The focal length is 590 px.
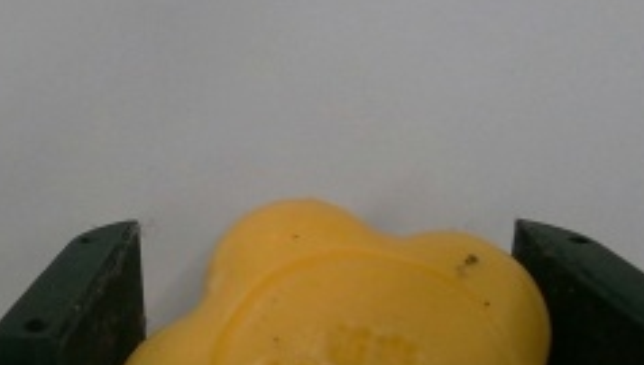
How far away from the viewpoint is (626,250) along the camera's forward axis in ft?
0.444

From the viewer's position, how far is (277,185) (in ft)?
0.430

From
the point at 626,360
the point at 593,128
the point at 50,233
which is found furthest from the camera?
the point at 593,128

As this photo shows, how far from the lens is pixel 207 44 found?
0.141 metres

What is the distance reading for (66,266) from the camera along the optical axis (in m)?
0.078

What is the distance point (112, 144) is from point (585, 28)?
11.7 cm

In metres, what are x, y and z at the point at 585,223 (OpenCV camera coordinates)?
(0.058, 0.009, 0.137)

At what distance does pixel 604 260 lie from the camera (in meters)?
0.085

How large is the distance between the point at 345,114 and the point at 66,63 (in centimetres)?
6.7

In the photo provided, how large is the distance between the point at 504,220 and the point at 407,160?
0.082ft

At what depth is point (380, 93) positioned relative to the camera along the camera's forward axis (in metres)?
0.141

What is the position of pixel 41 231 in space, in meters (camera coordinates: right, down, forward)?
(-0.061, 0.010, 0.122)

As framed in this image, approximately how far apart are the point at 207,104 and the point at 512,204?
73 millimetres

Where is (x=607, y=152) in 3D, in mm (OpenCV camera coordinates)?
(65, -6, 143)

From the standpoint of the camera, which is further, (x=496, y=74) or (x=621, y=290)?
(x=496, y=74)

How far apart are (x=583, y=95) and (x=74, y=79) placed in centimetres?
12.0

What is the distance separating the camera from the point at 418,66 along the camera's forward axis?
0.145m

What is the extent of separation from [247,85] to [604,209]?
0.086 metres

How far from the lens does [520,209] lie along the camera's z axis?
0.136 metres

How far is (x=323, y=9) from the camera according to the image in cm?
14.7

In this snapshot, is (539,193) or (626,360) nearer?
(626,360)

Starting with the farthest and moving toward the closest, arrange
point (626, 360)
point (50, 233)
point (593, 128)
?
1. point (593, 128)
2. point (50, 233)
3. point (626, 360)

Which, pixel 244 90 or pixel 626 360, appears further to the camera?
pixel 244 90
